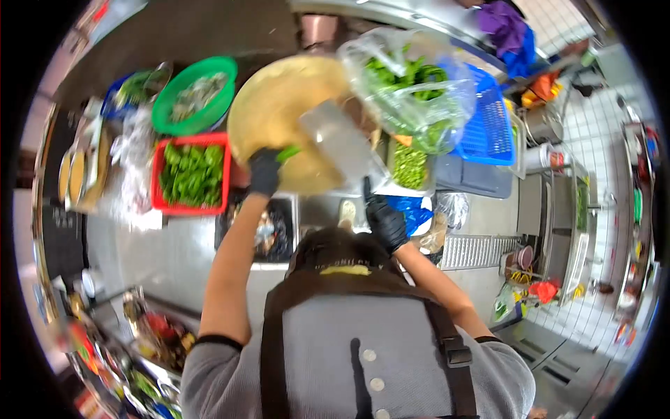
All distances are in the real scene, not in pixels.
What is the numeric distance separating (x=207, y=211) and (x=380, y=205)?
20.37 inches

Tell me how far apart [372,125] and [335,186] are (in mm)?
200

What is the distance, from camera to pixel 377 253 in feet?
1.663

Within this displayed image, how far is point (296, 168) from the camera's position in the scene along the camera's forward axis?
550 mm

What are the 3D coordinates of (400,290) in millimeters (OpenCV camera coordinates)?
(75, 97, 255)

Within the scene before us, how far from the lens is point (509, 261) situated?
188.3 centimetres

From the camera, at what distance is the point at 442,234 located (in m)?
1.348

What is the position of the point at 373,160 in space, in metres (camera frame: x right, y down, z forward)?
(0.075, -0.125, 0.481)

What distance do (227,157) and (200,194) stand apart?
14.4cm

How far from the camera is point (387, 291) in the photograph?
0.821 ft

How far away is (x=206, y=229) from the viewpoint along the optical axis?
1.334 meters

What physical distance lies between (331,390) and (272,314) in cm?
12.1

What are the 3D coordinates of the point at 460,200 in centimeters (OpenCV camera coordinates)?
(93.2, -10.8, 149.5)

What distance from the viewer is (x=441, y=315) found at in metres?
0.207

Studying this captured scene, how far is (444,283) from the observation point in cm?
37.1

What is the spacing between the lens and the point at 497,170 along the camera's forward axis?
0.734 metres

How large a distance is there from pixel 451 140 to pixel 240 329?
0.650 meters
